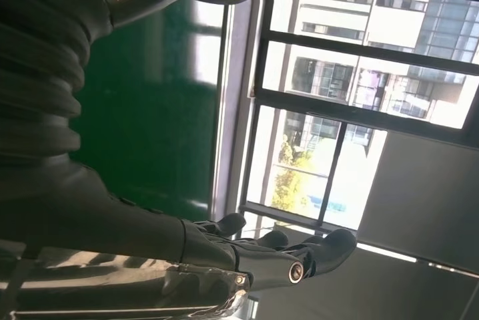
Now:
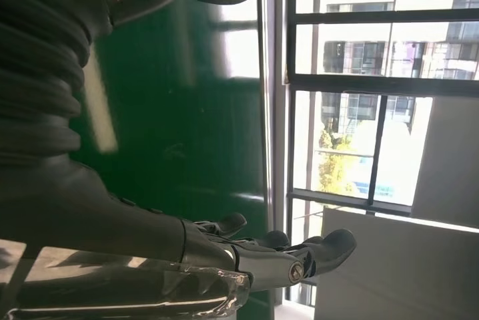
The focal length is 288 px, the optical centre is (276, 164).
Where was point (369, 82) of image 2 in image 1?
[332, 107]
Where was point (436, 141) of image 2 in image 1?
[387, 172]
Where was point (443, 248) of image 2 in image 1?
[382, 273]
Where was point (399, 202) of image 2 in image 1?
[346, 226]
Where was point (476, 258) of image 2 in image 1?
[410, 286]
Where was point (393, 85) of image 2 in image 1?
[353, 113]
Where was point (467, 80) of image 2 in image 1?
[418, 120]
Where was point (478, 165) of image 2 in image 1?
[421, 199]
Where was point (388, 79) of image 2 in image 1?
[350, 108]
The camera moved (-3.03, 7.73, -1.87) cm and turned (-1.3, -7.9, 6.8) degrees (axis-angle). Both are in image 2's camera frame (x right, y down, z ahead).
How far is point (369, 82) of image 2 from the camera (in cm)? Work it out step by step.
Match in image 1: (332, 107)
Lens distortion: small
Corrected for the turn = (332, 107) rotated by (1.3, 7.9, -6.8) degrees = (367, 89)
Parallax in y = 89 − 82 = 7 px, too small to triangulate
Depth ≈ 283.3 cm
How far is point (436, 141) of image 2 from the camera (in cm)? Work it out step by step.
Match in image 1: (387, 172)
Lens distortion: small
Corrected for the turn = (387, 172) rotated by (1.3, 7.9, -6.8) degrees = (435, 149)
Parallax in y = 149 − 141 = 8 px, too small to triangulate
Depth ≈ 273.5 cm
